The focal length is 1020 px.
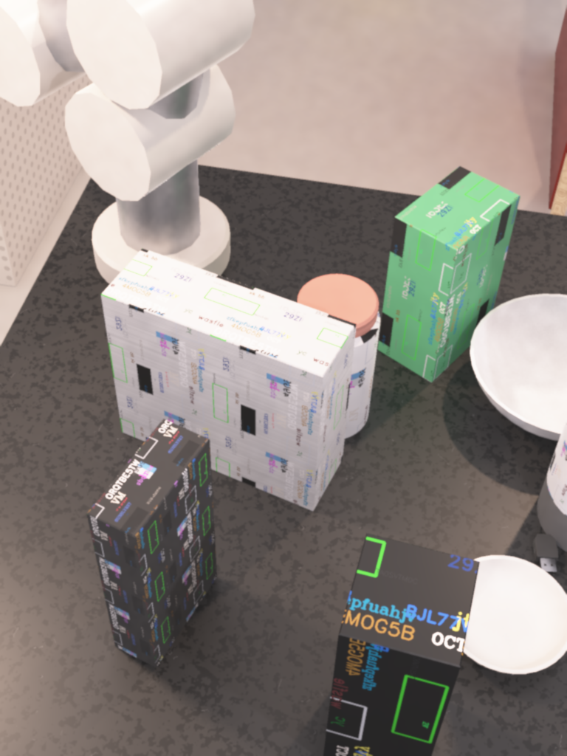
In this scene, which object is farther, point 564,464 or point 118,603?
point 564,464

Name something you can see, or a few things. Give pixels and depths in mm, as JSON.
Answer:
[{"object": "USB stick", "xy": [545, 552], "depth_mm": 820}]

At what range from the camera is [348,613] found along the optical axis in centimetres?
58.3

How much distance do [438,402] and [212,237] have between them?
0.932 feet

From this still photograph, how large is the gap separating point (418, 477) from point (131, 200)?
14.13 inches

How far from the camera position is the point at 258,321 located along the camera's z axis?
2.498ft

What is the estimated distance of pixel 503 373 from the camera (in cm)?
94.8

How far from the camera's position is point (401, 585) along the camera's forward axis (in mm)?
596

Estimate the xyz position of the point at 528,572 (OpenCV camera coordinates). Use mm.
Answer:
(190, 151, 794)

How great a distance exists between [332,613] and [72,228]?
0.522 meters

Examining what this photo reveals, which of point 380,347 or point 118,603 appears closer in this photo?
point 118,603

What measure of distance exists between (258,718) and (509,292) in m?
0.510

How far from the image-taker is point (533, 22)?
115.72 inches

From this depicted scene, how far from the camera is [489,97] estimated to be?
2.679m

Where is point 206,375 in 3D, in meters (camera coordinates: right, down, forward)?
(-0.059, -0.002, 0.788)

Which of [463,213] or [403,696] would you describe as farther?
[463,213]

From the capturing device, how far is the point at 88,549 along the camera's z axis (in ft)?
2.699

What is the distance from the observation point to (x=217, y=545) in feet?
2.716
